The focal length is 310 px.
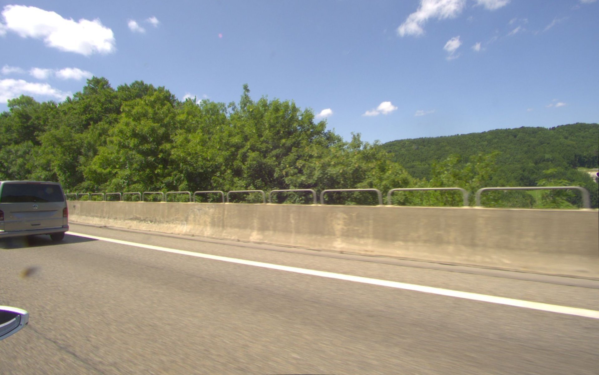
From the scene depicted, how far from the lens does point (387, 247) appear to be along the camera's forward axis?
7.22m

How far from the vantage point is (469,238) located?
6.39 meters

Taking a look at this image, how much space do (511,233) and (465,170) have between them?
1214 cm

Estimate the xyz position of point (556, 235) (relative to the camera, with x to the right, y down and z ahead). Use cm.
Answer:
(472, 74, 564)

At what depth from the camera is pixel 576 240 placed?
5483mm

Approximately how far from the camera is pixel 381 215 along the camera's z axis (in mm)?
7430

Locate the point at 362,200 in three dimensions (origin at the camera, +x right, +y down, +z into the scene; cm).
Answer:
(278, 32, 1347)

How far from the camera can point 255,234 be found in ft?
31.2

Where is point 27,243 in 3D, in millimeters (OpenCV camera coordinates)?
(-8503, 1495, 9559)

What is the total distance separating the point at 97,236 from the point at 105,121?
1811 inches

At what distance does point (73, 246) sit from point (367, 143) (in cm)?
2165

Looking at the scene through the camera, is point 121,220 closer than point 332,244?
No

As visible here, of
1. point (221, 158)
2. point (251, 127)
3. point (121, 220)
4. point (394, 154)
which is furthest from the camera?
point (394, 154)

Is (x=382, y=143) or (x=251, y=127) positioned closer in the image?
(x=251, y=127)

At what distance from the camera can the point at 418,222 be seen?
273 inches

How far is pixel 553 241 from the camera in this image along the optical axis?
5.64 metres

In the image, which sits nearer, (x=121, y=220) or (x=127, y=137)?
(x=121, y=220)

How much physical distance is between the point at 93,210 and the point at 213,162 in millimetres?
6926

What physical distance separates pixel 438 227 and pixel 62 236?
1145 centimetres

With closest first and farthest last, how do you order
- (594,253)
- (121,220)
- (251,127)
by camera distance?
(594,253)
(121,220)
(251,127)

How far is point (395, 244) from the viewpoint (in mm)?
7179

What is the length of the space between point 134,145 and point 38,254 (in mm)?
14949

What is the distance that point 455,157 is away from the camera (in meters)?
17.7
